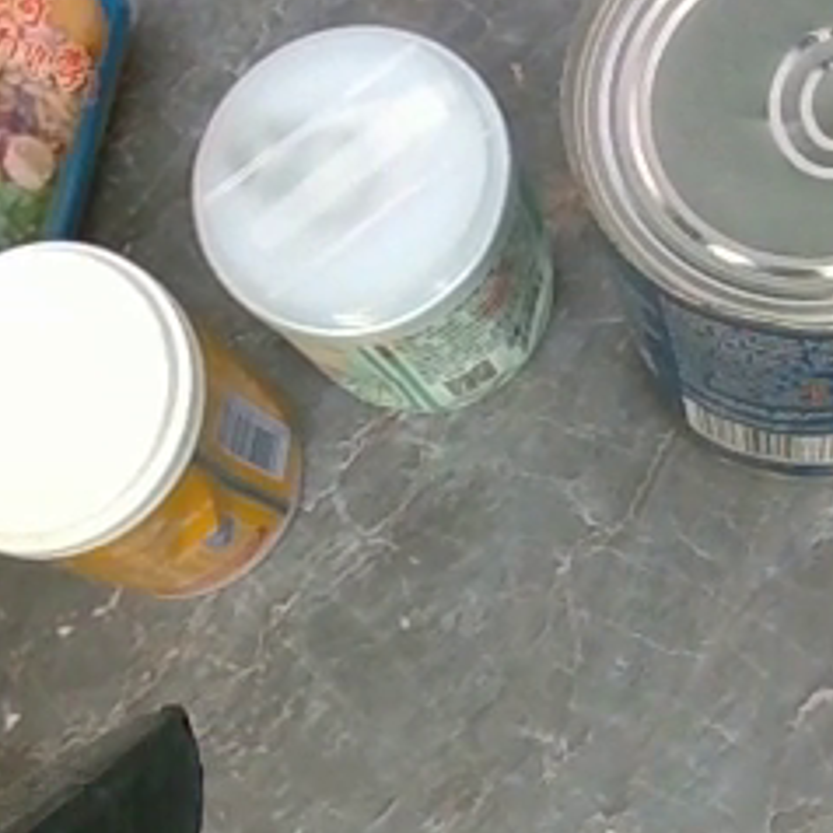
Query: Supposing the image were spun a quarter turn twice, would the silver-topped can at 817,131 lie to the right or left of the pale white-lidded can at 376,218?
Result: Left
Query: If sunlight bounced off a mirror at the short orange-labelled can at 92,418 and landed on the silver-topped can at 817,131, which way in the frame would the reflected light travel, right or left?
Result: Right
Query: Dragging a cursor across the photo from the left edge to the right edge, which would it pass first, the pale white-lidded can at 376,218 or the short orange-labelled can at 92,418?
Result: The short orange-labelled can
